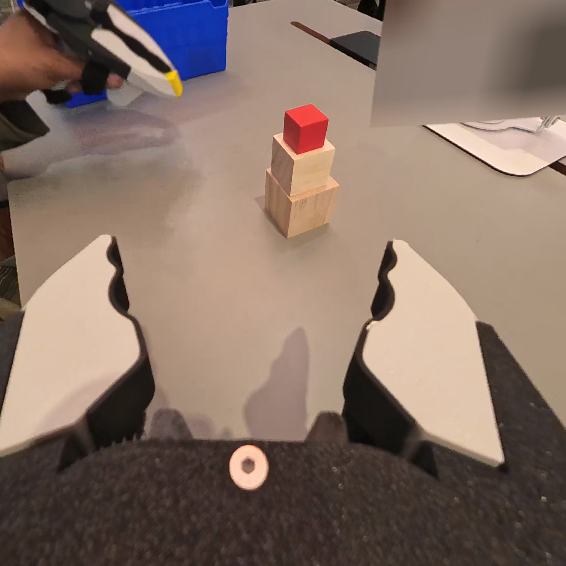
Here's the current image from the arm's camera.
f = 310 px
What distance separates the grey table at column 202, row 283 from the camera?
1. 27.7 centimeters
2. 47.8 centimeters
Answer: 1
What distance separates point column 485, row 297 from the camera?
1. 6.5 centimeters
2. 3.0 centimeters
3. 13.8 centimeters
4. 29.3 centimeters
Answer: 4
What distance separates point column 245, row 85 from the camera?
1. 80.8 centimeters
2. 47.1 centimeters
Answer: 2
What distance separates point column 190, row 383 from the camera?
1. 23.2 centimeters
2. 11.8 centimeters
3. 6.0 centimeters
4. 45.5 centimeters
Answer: 1
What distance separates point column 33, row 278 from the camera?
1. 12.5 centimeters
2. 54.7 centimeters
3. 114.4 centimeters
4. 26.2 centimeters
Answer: 4
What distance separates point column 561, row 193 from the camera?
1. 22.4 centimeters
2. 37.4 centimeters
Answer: 2
